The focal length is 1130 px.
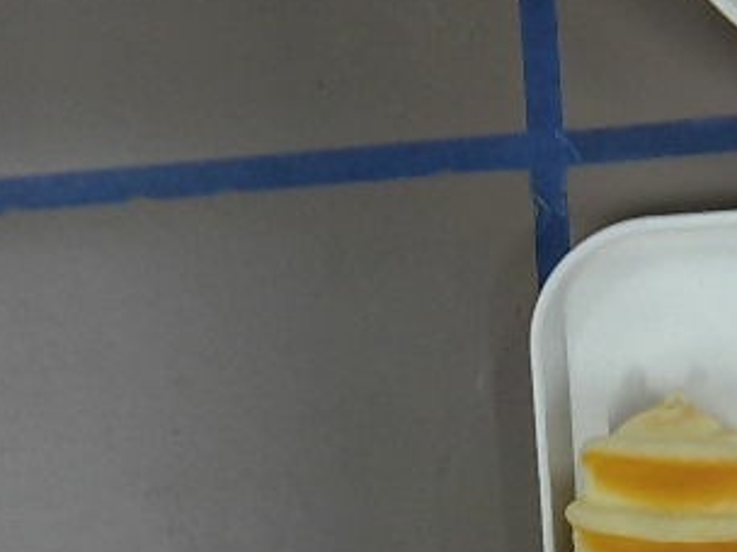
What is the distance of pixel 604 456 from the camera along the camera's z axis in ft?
0.953

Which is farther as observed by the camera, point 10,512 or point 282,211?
point 10,512

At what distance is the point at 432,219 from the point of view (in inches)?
12.50

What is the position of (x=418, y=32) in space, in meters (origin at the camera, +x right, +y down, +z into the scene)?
(0.014, -0.065, 0.311)

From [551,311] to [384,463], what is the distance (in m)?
0.068

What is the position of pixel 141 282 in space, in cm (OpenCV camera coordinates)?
(-6.4, 0.2, 32.7)

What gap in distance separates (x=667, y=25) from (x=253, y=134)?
0.116m

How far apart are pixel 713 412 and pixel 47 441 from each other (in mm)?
195

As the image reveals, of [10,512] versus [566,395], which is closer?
[566,395]

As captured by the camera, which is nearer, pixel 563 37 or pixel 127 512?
pixel 563 37

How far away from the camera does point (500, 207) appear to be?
1.034 ft

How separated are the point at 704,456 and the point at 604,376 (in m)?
0.043

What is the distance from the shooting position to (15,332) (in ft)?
1.092

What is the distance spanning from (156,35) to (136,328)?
0.082 metres

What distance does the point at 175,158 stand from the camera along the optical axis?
1.054 ft

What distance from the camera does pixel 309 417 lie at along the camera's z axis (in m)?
0.329

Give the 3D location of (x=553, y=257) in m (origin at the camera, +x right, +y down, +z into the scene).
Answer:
(0.052, -0.005, 0.316)

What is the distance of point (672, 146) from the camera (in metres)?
0.309

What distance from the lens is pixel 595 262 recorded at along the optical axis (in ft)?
1.021

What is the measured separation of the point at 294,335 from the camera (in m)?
0.326
